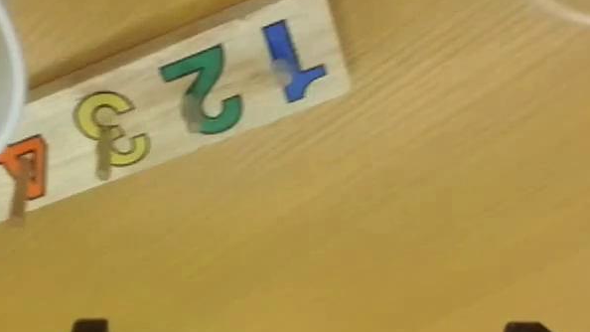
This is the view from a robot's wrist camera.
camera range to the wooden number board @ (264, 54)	31.5 cm.
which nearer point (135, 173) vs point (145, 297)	Point (135, 173).
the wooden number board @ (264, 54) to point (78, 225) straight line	13.7 cm.
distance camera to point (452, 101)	36.4 cm.
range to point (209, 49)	30.8 cm.
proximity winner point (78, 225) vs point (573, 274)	Point (78, 225).
